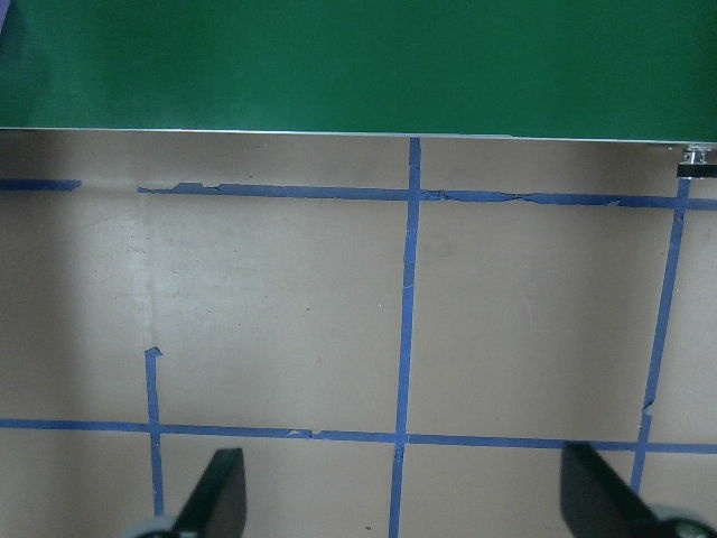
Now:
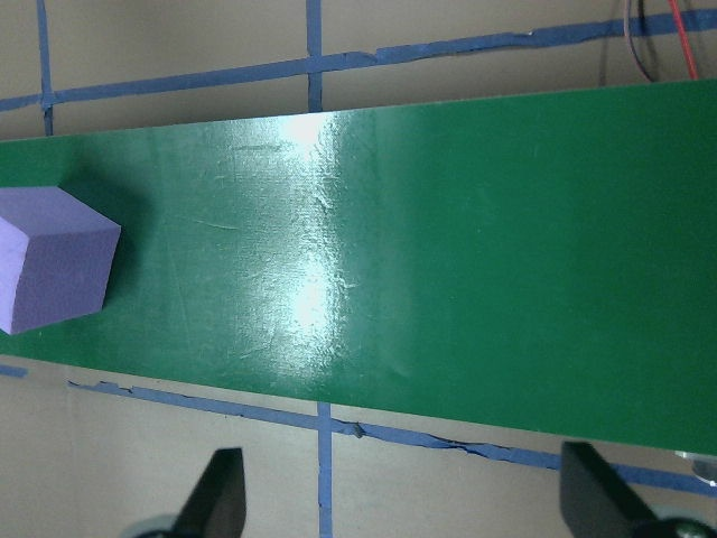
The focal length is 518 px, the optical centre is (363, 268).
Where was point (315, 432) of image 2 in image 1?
[405, 202]
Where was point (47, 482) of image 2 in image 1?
[101, 297]
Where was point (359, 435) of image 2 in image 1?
[442, 200]
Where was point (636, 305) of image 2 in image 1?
[680, 55]
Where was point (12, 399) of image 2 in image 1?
[57, 215]
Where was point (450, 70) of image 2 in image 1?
out of view
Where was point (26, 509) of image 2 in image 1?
[67, 331]
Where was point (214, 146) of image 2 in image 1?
out of view
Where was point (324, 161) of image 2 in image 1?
out of view
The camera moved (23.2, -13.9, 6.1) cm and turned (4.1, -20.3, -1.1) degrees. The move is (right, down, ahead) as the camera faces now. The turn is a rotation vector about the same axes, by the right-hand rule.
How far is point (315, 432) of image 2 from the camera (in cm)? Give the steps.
In image 1: (405, 202)
Lens distortion: small
Without the rotation = (405, 202) rotated by (-4.1, 20.3, 1.1) degrees = (604, 238)
Shift in x = 604 - 315 = 289 px
Pixels from centre = 604 - 363 = 241 px
Depth = (focal length × move right - pixels from centre × move ahead) / shift = (518 × 23.2 - 241 × 6.1) / 289 = (12017.6 - 1470.1) / 289 = 10547.5 / 289 = 36.5 cm
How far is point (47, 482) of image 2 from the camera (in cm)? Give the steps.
In image 1: (101, 297)
Lens distortion: small
Without the rotation = (101, 297) rotated by (-4.1, 20.3, 1.1) degrees = (302, 327)
Shift in x = 302 - 47 = 255 px
Pixels from centre = 302 - 363 = -61 px
Depth = (focal length × move right - pixels from centre × move ahead) / shift = (518 × 23.2 - (-61) × 6.1) / 255 = (12017.6 - (-372.1)) / 255 = 12389.7 / 255 = 48.6 cm
